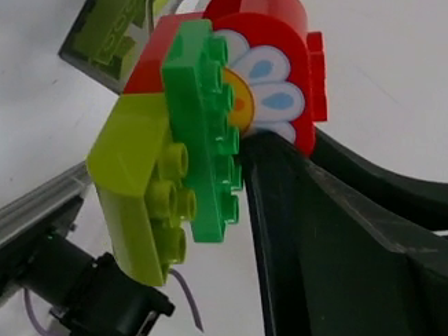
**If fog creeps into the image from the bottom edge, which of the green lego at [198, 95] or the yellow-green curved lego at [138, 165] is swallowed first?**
The yellow-green curved lego.

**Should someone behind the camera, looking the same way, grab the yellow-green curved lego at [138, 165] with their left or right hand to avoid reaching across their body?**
Left.

